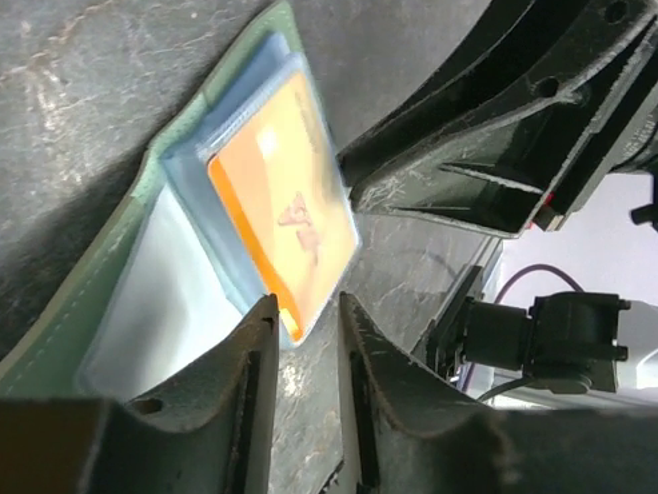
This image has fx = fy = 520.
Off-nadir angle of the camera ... 65°
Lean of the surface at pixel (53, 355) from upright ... 85°
